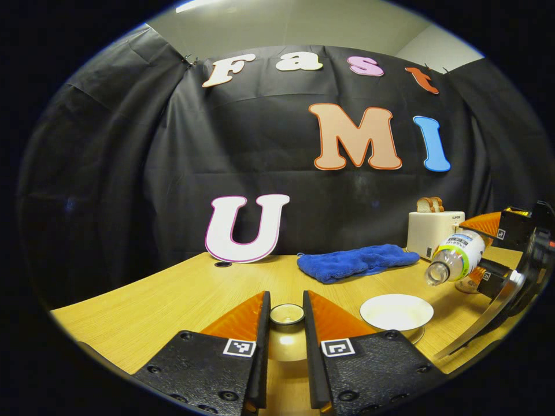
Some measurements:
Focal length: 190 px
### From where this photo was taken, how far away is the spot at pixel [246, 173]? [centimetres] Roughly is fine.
66 centimetres from the camera.

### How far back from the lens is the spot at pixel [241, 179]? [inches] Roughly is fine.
It's 26 inches away.

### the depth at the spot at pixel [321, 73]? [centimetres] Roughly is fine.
Roughly 64 centimetres.

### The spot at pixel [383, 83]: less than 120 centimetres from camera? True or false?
true

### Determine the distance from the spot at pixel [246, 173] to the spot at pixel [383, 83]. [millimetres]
I get 859 millimetres.

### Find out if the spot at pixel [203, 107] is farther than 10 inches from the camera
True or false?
true

